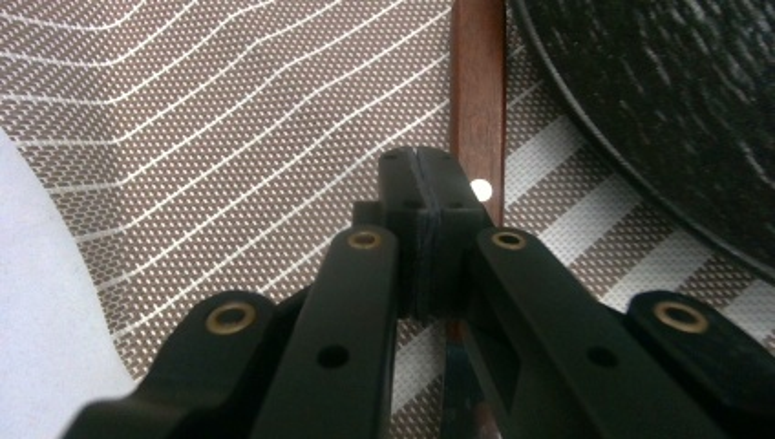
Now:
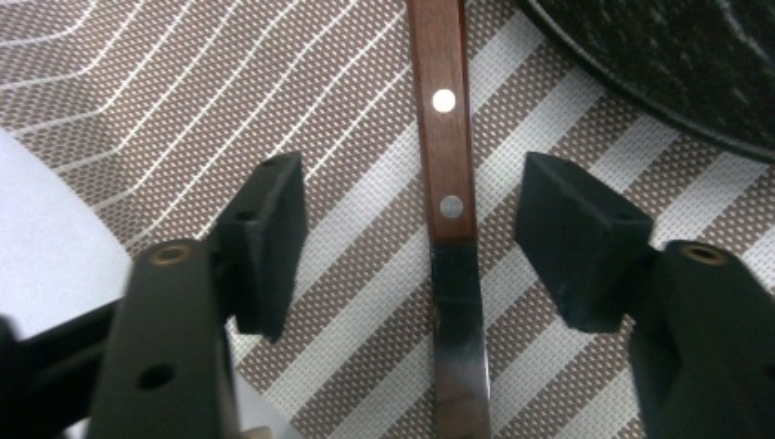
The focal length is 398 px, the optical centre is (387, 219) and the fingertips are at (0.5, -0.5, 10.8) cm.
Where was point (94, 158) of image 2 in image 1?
[93, 186]
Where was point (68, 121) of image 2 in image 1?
[79, 144]
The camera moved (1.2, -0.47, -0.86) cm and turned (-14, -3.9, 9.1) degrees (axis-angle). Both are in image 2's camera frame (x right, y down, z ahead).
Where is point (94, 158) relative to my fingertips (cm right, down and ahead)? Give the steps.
In image 1: (93, 186)
Lens distortion: small
Without the rotation = (93, 186) rotated by (14, 3.9, -9.1) degrees = (114, 134)
Disparity in y = 134 − 158 = -24 px
Pixels from centre = 134 − 219 = -85 px
Depth = (focal length × move down − pixels from centre × move ahead) / disparity = (398 × (-0.47) − (-85) × (-0.86)) / (-24) = (-187.06 − 73.1) / (-24) = -260.16 / (-24) = 10.8 cm
Right of the camera ≈ -8.1 cm
Down from the camera ≈ -1.7 cm
From the fingertips = (right, down, depth) − fingertips = (-8.1, -1.7, 10.8) − (0.5, -0.5, 10.8) = (-8.6, -1.2, 0.0) cm
Would closing now pinch that exact spot? no
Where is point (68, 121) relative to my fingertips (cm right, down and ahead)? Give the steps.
In image 1: (79, 144)
Lens distortion: small
Without the rotation = (79, 144) rotated by (14, 3.9, -9.1) degrees = (87, 94)
Disparity in y = 94 − 121 = -27 px
Pixels from centre = 94 − 219 = -125 px
Depth = (focal length × move down − pixels from centre × move ahead) / disparity = (398 × (-0.47) − (-125) × (-0.86)) / (-27) = (-187.06 − 107.5) / (-27) = -294.56 / (-27) = 10.9 cm
Right of the camera = (x − centre x) × depth / focal length = (68 − 387) × 10.9 / 398 = -8.7 cm
Down from the camera = (y − centre y) × depth / focal length = (121 − 219) × 10.9 / 398 = -2.7 cm
From the fingertips = (right, down, depth) − fingertips = (-8.7, -2.7, 10.9) − (0.5, -0.5, 10.8) = (-9.2, -2.2, 0.1) cm
Would closing now pinch that exact spot? no
